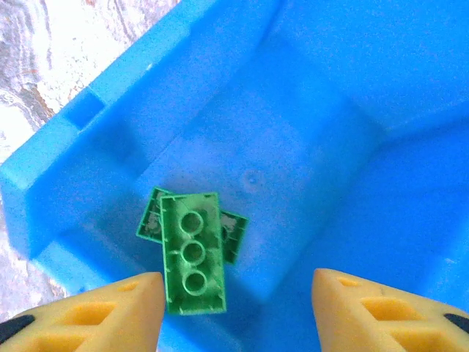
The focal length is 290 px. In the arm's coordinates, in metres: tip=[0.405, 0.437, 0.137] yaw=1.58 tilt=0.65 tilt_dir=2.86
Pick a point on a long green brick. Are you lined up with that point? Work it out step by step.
Long green brick: pixel (192, 252)
Spot straight below the gripper: (213, 263)
Gap right in the picture ≈ -0.011 m
Gap up in the picture ≈ 0.006 m
Picture right, in the arm's axes = (cos(yaw), sin(yaw)) = (cos(1.58), sin(1.58)) = (-0.009, 1.000)
Picture up, in the arm's axes = (-sin(yaw), cos(yaw)) = (-1.000, -0.009)
Move = gap right × picture right + gap up × picture up = -0.011 × (-0.009, 1.000) + 0.006 × (-1.000, -0.009) = (-0.006, -0.011) m
Goal = tip + move = (0.405, 0.437) + (-0.006, -0.011) = (0.399, 0.426) m
Length of the move = √((-0.006)² + (-0.011)²) = 0.013 m
Lined up (within 0.02 m)? 0.013 < 0.02, so yes
